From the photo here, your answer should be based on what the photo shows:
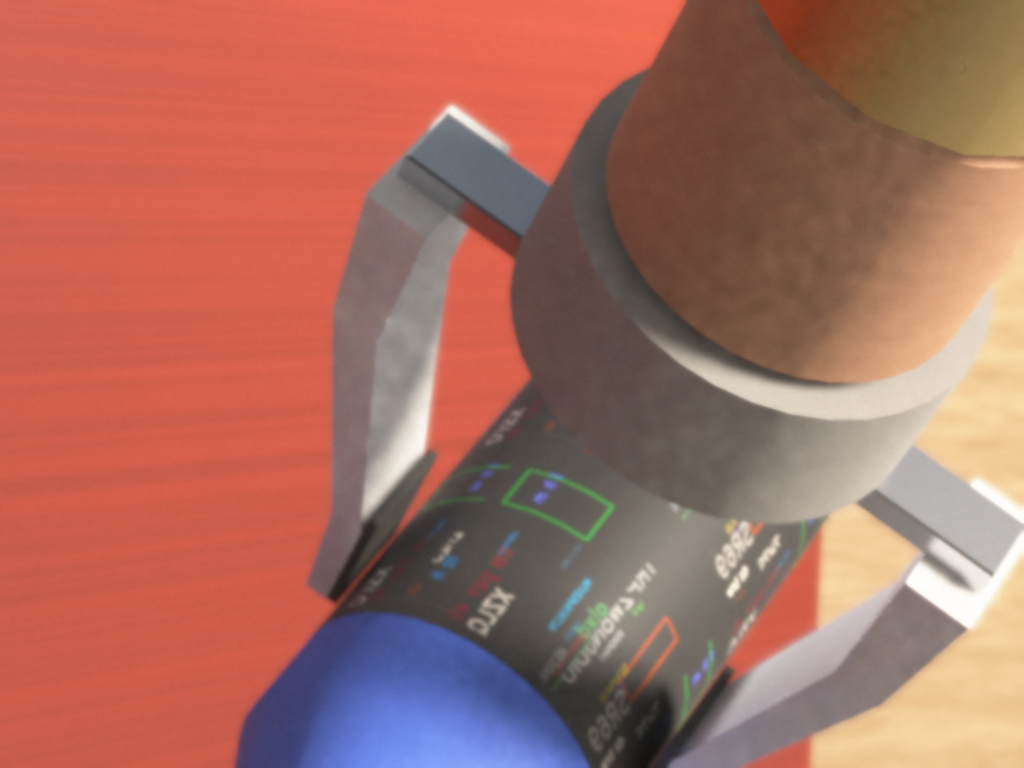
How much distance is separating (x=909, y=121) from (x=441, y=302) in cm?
15.4

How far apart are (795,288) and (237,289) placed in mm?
503

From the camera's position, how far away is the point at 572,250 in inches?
19.76

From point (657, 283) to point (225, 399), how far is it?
1.589 feet

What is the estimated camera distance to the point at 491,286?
3.549 ft

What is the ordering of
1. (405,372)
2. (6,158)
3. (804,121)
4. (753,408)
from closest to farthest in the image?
(804,121), (753,408), (405,372), (6,158)

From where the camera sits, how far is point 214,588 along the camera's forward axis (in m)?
0.967

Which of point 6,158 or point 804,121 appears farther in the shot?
point 6,158

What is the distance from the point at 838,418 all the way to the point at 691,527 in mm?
130

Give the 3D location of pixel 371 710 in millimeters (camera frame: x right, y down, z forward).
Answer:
(-25, 58, 576)

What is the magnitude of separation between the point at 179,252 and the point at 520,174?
1.340 feet

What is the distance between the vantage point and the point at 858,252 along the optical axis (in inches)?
18.47

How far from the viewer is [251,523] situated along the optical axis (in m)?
0.980

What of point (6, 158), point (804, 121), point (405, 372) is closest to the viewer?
point (804, 121)

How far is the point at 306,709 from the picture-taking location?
582mm

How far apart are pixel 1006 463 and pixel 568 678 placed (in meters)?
2.651

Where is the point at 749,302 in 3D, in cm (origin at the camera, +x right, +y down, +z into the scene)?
(3.6, -1.2, 48.3)

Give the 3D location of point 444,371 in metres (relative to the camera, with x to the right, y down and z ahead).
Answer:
(-0.022, -0.004, 1.062)

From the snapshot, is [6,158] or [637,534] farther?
[6,158]

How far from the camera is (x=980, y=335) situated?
1.689ft

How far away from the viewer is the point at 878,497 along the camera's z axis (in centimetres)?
53.0

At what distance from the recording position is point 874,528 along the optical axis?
3.153m
